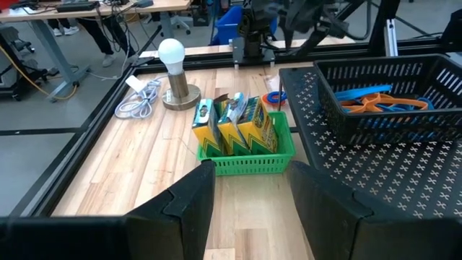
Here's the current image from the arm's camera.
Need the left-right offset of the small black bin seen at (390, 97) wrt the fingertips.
That's 17.9cm right.

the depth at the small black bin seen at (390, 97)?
Roughly 27.9cm.

